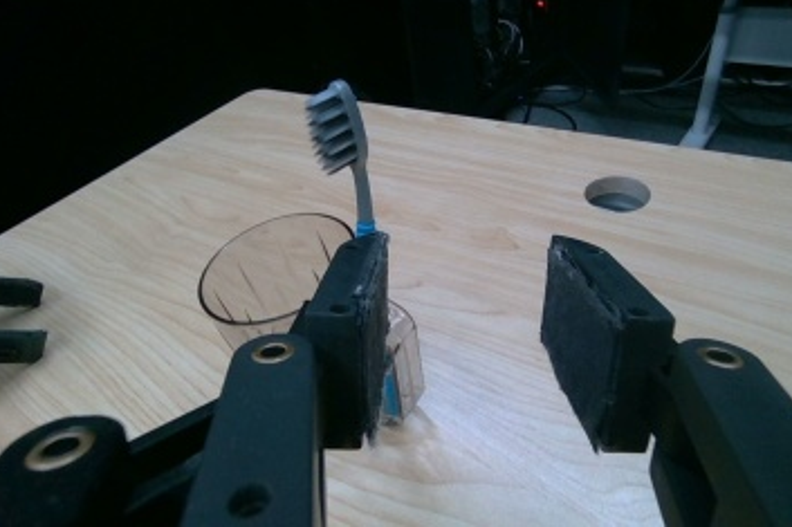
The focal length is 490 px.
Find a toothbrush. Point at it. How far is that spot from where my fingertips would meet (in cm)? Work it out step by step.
Where the fingertips would meet: pixel (465, 295), depth ≈ 11.2 cm
Toothbrush: pixel (337, 131), depth ≈ 16.1 cm
Forward = object depth − fingertip depth = 16.1 − 11.2 = 4.9 cm
Right of the fingertips ≈ -3.8 cm
Down from the fingertips ≈ -5.1 cm
Total distance = √(forward² + right² + down²) = √(4.9² + (-3.8)² + (-5.1)²) = 8.0 cm
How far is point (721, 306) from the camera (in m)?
0.29
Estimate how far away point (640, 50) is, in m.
1.99
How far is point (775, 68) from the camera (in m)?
1.75
